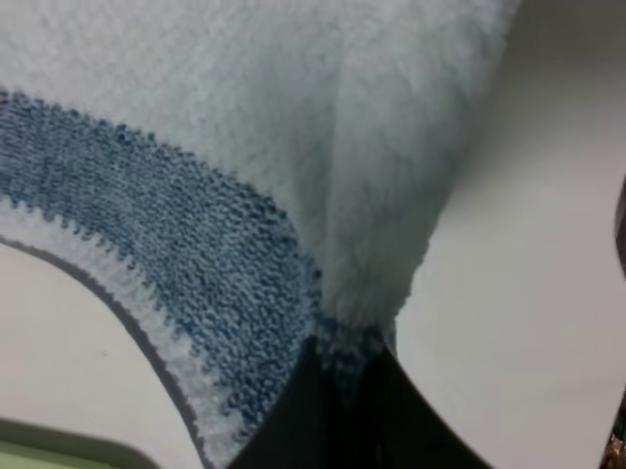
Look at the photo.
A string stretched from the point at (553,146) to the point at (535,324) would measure 0.072 m.
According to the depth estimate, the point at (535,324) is 0.237 m from the camera.
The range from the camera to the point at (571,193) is 0.217 m.
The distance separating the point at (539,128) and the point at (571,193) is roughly 0.028 m.
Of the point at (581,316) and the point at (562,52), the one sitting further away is the point at (581,316).
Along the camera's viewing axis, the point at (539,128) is 0.209 m out.
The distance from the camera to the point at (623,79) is 0.199 m.
